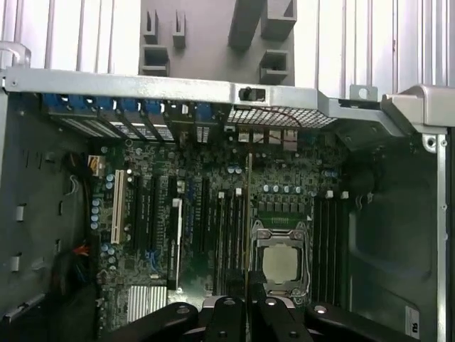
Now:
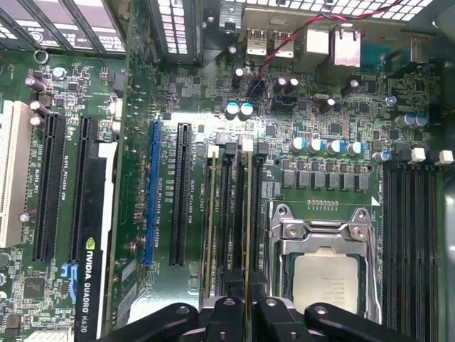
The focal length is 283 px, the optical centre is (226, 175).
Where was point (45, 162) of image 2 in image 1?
[135, 200]
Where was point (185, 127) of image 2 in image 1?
[206, 181]
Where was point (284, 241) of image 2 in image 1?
[258, 240]
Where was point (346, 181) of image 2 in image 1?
[292, 208]
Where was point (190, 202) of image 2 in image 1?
[209, 219]
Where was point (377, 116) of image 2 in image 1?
[311, 170]
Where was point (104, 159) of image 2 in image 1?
[177, 207]
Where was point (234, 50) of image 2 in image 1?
[231, 138]
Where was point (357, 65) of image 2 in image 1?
[295, 149]
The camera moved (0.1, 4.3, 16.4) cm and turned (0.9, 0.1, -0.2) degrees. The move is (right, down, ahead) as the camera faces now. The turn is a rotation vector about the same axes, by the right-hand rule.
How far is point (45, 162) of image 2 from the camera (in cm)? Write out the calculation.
Same point in image 1: (135, 200)
Lens distortion: small
Corrected for the turn = (135, 200) rotated by (-0.9, -0.1, 0.2) degrees = (134, 204)
Shift in x = 134 - 45 = 89 px
Pixels from centre = 134 - 226 = -92 px
Depth = (focal length · move right - pixels from centre · move ahead) / shift = (283 · 0.1 - (-92) · 16.4) / 89 = (28.3 - (-1508.8)) / 89 = 1537.1 / 89 = 17.3 cm
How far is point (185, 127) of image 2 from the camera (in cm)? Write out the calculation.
Same point in image 1: (206, 181)
Lens distortion: small
Corrected for the turn = (206, 181) rotated by (-0.9, -0.1, 0.2) degrees = (205, 185)
Shift in y = 185 - 127 = 58 px
Pixels from centre = 185 - 175 = 10 px
Depth = (focal length · move down - pixels from centre · move ahead) / shift = (283 · 4.3 - 10 · 16.4) / 58 = (1216.9 - 164) / 58 = 1052.9 / 58 = 18.2 cm
